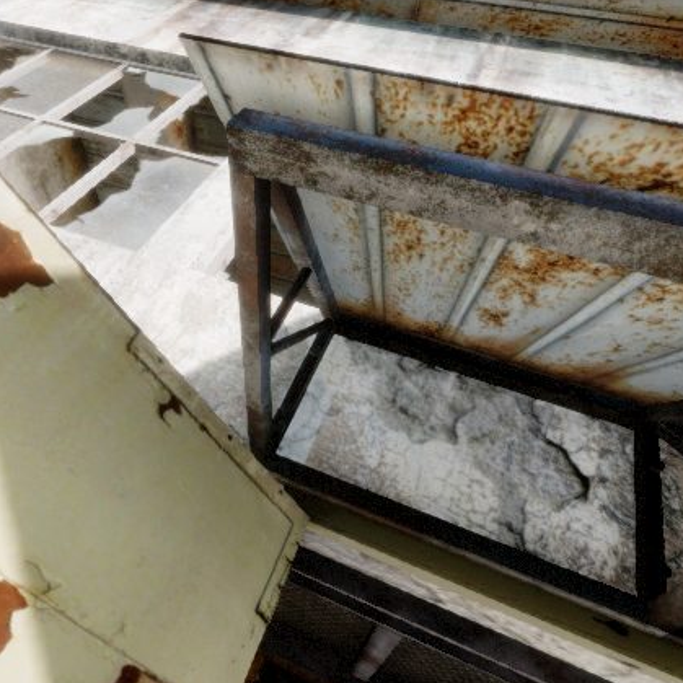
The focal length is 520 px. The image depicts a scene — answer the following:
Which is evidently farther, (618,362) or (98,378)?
(618,362)

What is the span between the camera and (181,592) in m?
1.48

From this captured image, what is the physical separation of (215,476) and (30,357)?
69 centimetres

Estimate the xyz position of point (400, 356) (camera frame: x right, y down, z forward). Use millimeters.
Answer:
(276, 71, 2636)

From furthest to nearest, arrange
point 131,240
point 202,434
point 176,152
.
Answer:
point 131,240 > point 176,152 > point 202,434

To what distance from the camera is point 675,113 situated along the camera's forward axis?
465cm

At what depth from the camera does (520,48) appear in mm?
5414

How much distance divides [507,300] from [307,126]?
3.11ft

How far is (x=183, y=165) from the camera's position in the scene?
20.8ft

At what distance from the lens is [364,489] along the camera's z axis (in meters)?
2.07

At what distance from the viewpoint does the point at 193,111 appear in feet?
24.5

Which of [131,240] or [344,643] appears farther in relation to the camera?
[131,240]

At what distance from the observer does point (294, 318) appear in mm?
2729

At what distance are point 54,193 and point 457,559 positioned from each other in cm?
878

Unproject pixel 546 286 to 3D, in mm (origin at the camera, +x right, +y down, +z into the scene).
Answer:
(549, -152, 1497)

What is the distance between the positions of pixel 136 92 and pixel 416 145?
560 centimetres

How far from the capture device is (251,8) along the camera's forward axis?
5.76 m

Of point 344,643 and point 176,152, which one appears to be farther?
point 176,152

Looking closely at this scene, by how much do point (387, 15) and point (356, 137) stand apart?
593cm

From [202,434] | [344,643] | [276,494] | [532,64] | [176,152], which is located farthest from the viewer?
[532,64]

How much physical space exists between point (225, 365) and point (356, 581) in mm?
1133

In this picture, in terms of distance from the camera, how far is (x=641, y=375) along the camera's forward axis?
205 cm

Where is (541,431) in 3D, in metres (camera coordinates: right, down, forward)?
(0.87, 0.39, 2.44)
